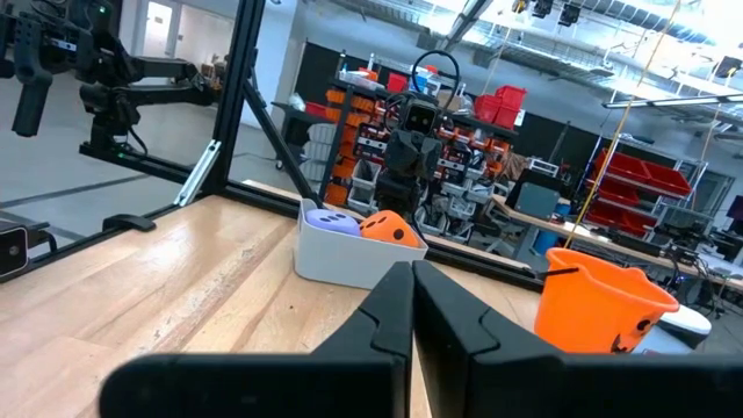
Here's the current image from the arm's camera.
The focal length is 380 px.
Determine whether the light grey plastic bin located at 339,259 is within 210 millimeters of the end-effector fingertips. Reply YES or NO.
NO
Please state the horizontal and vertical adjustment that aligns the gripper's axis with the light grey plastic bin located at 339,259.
59 millimeters left; 195 millimeters down
